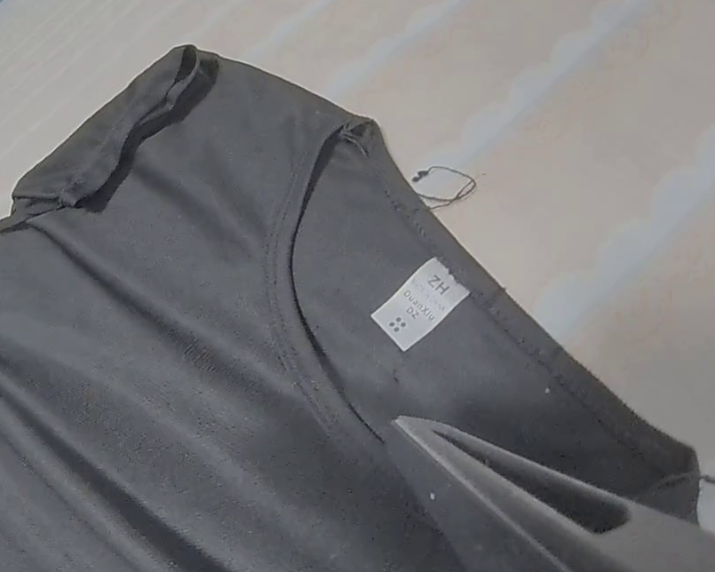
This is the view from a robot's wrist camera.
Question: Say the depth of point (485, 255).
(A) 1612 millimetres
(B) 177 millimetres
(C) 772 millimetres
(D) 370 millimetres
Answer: B

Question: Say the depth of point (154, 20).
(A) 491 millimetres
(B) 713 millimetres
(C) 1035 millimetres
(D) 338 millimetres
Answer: D

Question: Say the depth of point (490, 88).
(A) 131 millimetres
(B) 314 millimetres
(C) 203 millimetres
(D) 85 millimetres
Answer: C

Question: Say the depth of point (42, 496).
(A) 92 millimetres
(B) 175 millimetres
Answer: B

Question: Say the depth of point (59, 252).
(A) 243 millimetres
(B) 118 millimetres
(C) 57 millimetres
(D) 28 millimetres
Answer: A

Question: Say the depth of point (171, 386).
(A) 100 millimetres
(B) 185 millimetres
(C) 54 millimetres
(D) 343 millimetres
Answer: B

